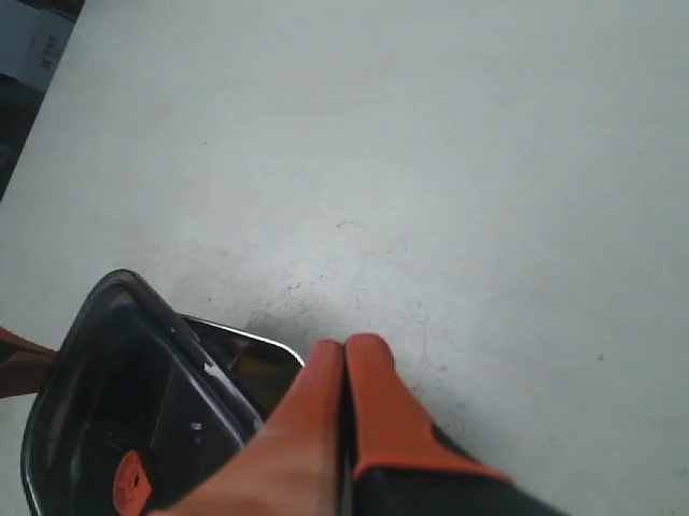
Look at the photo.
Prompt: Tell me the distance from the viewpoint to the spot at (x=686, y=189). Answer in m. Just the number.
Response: 0.217

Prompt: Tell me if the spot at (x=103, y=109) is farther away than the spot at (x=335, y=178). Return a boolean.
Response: true

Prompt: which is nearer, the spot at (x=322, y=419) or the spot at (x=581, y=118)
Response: spot at (x=322, y=419)

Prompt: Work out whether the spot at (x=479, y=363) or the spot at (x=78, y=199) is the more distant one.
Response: spot at (x=78, y=199)

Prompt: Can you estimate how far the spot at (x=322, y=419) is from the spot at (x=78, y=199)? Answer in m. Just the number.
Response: 0.633

